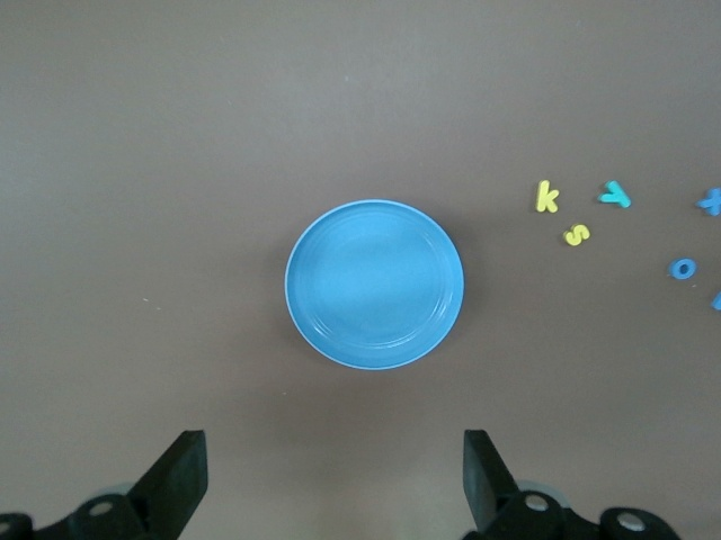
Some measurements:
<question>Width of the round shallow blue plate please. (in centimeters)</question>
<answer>That'd be about 19.6 cm.</answer>
